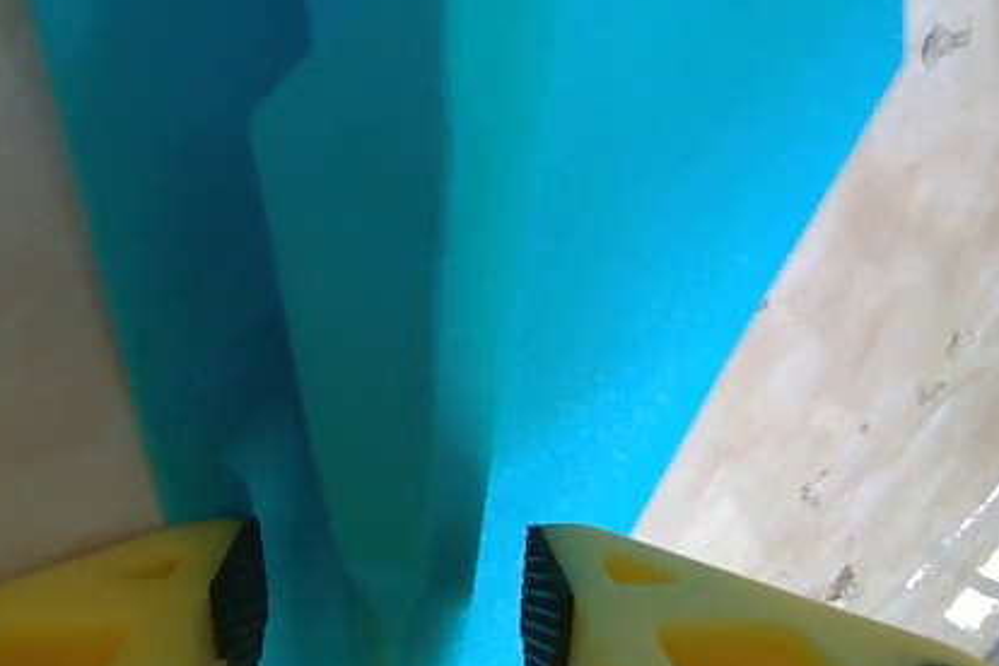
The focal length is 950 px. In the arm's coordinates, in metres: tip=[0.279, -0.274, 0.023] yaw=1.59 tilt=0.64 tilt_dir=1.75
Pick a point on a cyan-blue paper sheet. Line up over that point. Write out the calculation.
Cyan-blue paper sheet: pixel (466, 13)
Going straight down, the gripper lands at: (384, 558)
Error right in the image ≈ 0.013 m
Error up in the image ≈ 0.052 m
Image right, in the arm's axes = (cos(yaw), sin(yaw)) = (cos(1.59), sin(1.59)) = (-0.019, 1.000)
Image up, in the arm's axes = (-sin(yaw), cos(yaw)) = (-1.000, -0.019)
Move = error right · image right + error up · image up = 0.013 · (-0.019, 1.000) + 0.052 · (-1.000, -0.019) = (-0.052, 0.012) m
Target = tip + move = (0.279, -0.274) + (-0.052, 0.012) = (0.227, -0.262) m
Length of the move = √((-0.052)² + 0.012²) = 0.053 m
Already lined up (within 0.02 m)? 0.053 ≥ 0.02, so no
